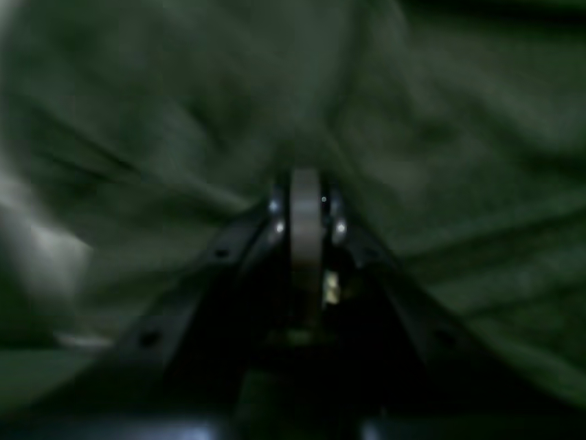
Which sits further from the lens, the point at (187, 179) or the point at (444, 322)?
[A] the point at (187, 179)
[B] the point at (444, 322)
[A] the point at (187, 179)
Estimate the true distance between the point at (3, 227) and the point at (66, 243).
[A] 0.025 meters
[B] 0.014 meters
[A] 0.025 meters
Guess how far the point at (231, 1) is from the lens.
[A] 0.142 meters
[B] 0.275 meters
[A] 0.142 meters
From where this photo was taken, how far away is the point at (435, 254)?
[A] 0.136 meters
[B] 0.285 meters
[A] 0.136 meters
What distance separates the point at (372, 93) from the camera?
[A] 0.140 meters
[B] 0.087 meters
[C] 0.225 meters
[A] 0.140 meters
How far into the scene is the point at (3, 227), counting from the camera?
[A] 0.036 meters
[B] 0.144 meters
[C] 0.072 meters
[B] 0.144 meters
